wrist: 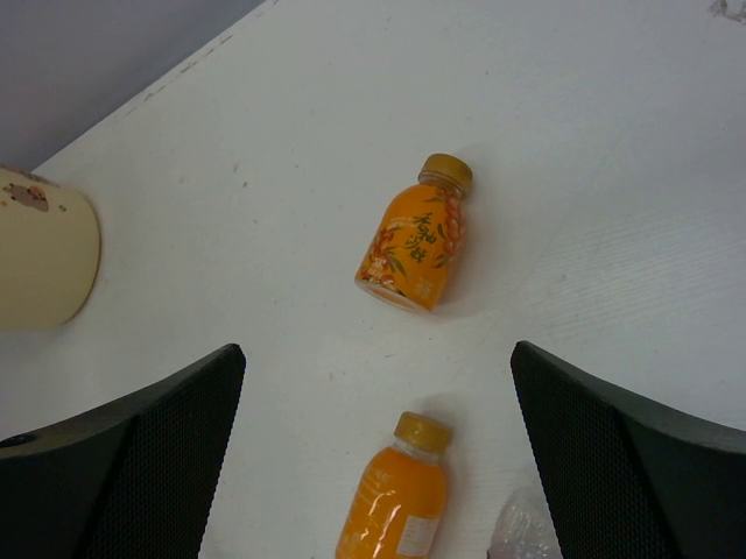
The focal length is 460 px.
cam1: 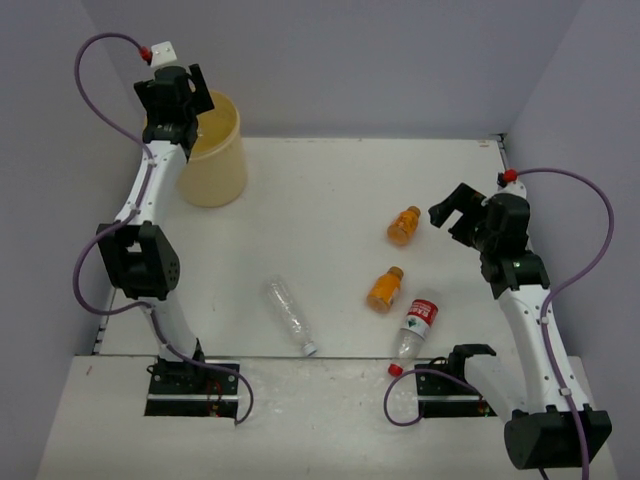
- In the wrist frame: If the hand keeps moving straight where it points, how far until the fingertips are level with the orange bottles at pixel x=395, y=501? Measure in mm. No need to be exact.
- approx. 5 millimeters
